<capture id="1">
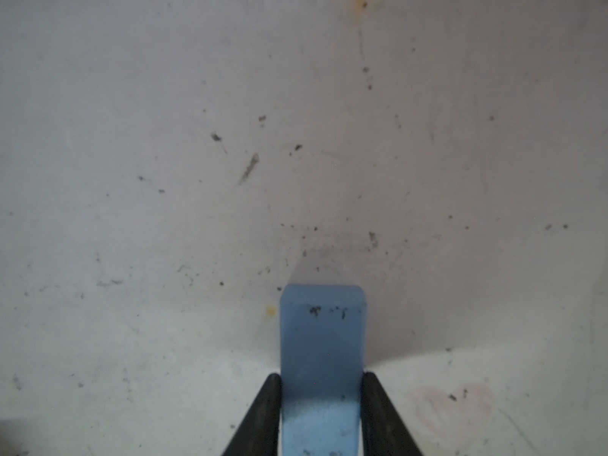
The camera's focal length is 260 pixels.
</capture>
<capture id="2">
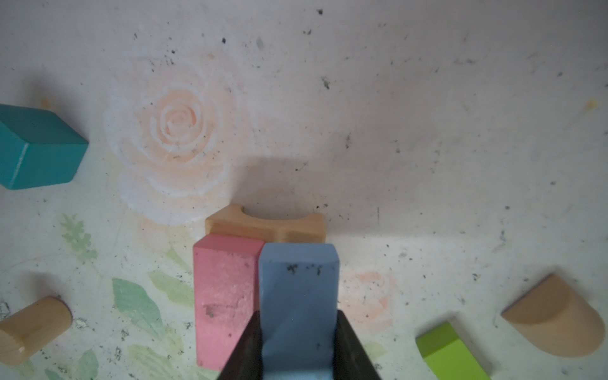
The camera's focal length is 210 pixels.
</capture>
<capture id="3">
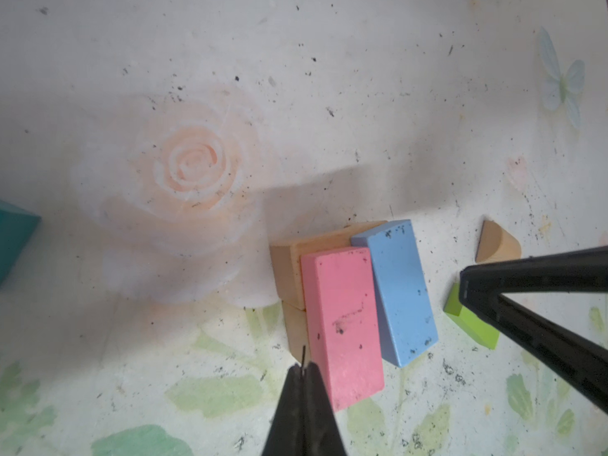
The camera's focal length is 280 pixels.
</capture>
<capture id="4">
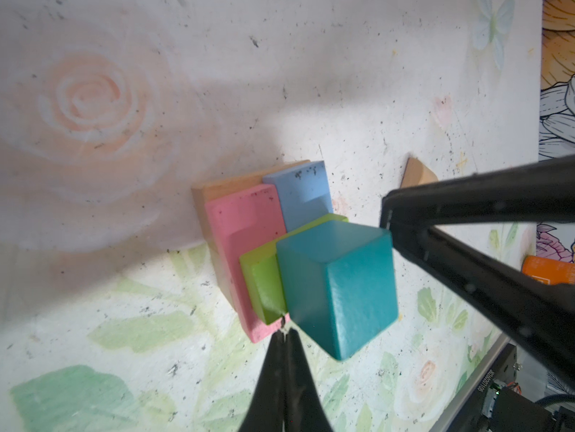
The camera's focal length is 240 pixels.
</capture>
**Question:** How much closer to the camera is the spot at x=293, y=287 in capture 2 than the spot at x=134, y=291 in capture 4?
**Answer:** 1.8 in

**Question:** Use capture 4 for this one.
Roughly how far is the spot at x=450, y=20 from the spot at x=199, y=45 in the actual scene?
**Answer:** 10.0 in

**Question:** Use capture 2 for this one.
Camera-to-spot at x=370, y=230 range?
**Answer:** 5.0 in

